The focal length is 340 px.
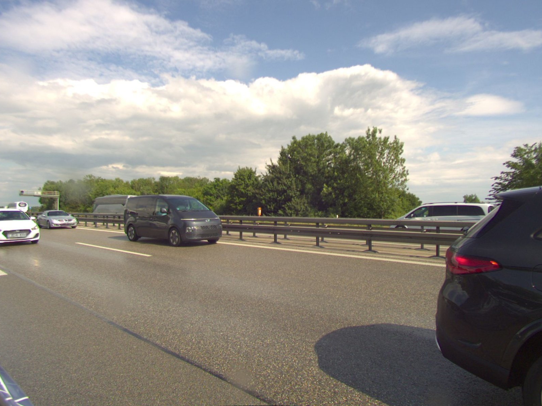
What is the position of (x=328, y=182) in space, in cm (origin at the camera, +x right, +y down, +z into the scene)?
(731, -261, 4353)

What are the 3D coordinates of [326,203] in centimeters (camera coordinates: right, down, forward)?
(701, 5, 4332)

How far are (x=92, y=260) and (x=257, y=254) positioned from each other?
15.4 feet

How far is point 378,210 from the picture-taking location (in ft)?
131

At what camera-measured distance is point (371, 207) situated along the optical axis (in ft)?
135

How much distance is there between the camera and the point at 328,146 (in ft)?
147

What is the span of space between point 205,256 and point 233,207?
133 feet

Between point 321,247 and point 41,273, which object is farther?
point 321,247

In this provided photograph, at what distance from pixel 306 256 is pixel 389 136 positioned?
30972 mm

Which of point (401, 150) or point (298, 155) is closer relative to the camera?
point (401, 150)

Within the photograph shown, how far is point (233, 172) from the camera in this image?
52.0 meters

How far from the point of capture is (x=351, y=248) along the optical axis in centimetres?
1205

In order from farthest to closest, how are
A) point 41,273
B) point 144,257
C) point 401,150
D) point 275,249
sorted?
point 401,150 → point 275,249 → point 144,257 → point 41,273

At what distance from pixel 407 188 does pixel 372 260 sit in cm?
3293

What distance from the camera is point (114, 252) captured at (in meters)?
11.0

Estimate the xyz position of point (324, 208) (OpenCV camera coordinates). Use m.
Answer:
(7.10, 0.76, 45.24)

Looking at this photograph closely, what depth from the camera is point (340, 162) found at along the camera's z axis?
44660mm

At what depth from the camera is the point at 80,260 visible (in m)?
9.28

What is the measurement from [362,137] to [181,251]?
34968 millimetres

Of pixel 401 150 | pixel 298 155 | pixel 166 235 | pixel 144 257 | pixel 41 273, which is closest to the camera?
pixel 41 273

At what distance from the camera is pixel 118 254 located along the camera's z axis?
1064 centimetres

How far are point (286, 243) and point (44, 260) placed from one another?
28.2ft

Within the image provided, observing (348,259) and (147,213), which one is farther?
(147,213)
